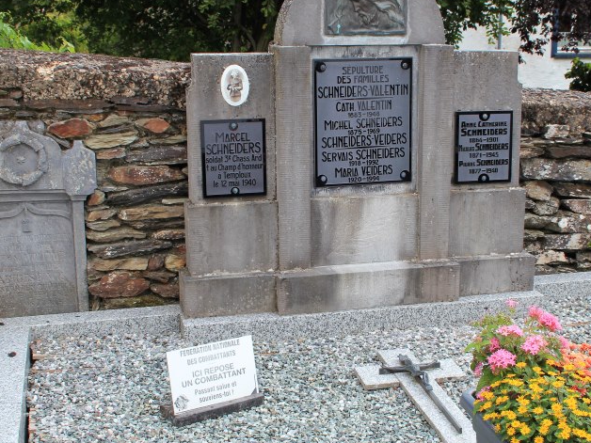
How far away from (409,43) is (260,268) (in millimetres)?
1876

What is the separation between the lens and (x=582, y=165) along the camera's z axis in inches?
247

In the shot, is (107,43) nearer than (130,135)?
No

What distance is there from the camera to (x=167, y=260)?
5.78 metres

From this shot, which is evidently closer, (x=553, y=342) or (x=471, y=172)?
(x=553, y=342)

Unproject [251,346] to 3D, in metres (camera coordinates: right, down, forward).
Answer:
(-0.24, 0.70, 4.41)

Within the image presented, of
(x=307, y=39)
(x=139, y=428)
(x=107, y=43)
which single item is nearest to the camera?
(x=139, y=428)

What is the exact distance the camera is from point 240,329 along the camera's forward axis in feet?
17.5

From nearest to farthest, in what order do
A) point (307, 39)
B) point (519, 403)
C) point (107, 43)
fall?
point (519, 403) → point (307, 39) → point (107, 43)

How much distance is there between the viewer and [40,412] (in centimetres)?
431

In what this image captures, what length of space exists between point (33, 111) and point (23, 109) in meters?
0.06

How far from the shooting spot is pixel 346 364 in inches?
195

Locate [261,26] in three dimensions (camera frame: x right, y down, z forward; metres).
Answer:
(-0.47, -2.70, 10.93)

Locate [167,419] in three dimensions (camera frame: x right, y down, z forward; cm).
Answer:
(-68, 106, 426)

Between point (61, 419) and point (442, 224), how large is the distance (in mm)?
2895

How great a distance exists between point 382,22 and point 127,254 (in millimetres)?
2424

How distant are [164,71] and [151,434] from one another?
8.36 ft

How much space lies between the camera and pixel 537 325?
3.31 m

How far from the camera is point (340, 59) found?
5337mm

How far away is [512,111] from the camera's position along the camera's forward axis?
5713mm

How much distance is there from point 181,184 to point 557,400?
345 cm

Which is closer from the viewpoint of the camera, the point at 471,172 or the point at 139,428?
the point at 139,428

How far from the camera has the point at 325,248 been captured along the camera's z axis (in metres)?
5.58
